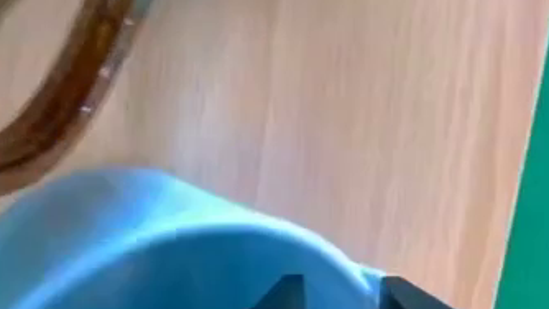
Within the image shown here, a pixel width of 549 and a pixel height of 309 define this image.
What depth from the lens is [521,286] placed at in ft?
0.765

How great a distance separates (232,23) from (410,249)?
95 millimetres

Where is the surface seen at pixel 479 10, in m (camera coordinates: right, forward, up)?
(0.065, 0.172, 0.046)

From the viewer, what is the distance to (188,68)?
0.175m

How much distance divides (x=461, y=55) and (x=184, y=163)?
0.317ft

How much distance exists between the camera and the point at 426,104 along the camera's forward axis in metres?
0.176

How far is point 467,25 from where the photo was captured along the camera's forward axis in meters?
0.173

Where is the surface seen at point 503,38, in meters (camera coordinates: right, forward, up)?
(0.074, 0.173, 0.037)

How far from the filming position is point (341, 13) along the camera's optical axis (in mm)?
172

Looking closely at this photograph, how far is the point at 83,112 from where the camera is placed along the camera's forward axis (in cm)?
12.6

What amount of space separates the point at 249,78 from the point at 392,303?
0.100m

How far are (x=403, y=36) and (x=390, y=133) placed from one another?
3.1 centimetres

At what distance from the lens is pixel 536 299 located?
23.4cm

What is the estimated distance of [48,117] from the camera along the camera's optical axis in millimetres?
121

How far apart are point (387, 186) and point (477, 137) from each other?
3.4cm

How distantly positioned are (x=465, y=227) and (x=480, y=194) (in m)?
0.013

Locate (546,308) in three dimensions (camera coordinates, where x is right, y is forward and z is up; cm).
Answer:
(12.6, 23.5, -7.1)

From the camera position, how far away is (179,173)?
18.0 centimetres
